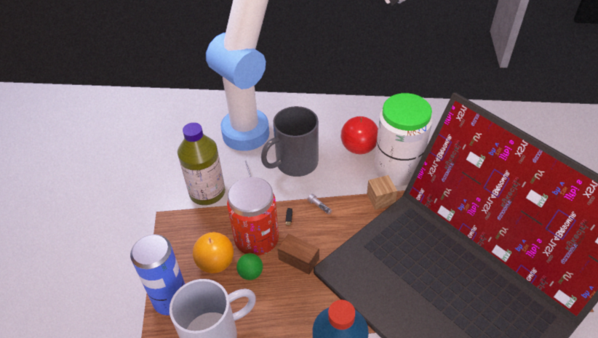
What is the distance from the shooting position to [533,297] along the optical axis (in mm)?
759

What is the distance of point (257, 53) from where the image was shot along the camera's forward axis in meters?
0.861

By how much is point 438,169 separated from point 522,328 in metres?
0.260

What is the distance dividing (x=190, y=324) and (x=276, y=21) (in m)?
2.332

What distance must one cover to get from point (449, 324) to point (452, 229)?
0.162 meters

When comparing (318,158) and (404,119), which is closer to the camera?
(404,119)

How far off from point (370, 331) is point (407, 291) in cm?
8.1

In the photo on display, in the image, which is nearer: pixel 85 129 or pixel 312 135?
pixel 312 135

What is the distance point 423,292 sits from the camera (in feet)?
2.524

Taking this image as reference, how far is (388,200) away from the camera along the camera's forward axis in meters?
0.880

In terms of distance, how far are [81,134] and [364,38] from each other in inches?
76.66

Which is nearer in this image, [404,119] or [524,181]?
[524,181]

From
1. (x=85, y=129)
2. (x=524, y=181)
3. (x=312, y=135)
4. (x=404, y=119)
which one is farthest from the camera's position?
(x=85, y=129)

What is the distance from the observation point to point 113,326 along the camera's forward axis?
2.498ft

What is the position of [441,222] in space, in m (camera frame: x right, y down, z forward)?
(0.228, 0.085, 0.850)

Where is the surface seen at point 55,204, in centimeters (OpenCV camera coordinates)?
(-42.1, 6.2, 91.6)

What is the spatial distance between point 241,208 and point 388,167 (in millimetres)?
279

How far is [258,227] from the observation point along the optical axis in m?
0.774

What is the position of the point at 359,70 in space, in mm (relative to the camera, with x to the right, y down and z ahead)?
(289, -476, 2547)

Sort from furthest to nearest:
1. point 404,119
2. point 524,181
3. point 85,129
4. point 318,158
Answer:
point 85,129, point 318,158, point 404,119, point 524,181

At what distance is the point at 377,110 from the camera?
3.471 feet

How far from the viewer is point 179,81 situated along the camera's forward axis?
2.523m

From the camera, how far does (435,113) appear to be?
1.046m
